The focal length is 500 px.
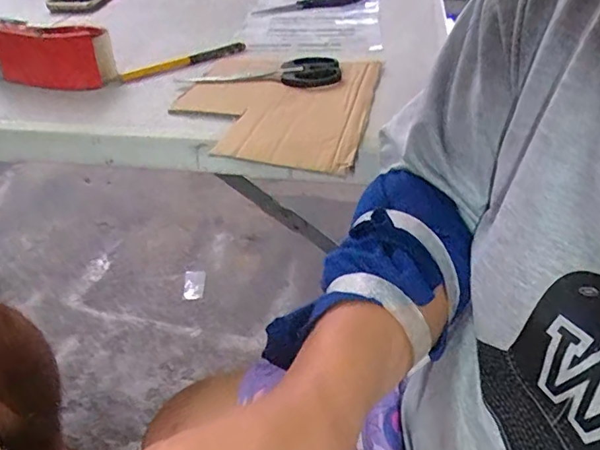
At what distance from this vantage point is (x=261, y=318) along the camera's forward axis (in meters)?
1.391

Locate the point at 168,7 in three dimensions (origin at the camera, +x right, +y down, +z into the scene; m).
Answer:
(-0.273, -0.453, 1.048)

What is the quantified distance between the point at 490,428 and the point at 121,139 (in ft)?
1.321

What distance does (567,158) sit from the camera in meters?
0.221

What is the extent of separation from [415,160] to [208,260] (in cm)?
127.1

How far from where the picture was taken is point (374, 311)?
10.54 inches

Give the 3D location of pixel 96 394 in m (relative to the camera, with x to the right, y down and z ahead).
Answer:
(-0.466, 0.389, 1.153)

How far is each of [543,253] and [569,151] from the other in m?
0.049

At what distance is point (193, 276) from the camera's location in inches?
58.40

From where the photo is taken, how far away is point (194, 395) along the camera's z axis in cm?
55.0

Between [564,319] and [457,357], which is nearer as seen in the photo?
[564,319]

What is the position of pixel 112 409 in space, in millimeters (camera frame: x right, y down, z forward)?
(-418, 411, 1122)

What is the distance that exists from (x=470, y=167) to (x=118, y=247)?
4.946 ft

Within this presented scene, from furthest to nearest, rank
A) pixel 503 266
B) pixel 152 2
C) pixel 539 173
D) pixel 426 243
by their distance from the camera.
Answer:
1. pixel 152 2
2. pixel 426 243
3. pixel 503 266
4. pixel 539 173

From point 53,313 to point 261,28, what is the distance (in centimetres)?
104.5

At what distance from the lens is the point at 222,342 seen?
1306mm

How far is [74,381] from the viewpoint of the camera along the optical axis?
1184 millimetres

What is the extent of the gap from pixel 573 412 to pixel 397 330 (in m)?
0.092

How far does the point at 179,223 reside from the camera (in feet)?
5.793

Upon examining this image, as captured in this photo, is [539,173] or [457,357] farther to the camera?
[457,357]

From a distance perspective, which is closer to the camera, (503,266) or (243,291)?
(503,266)

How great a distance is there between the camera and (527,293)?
0.247 metres

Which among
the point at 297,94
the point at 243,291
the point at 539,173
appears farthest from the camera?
the point at 243,291
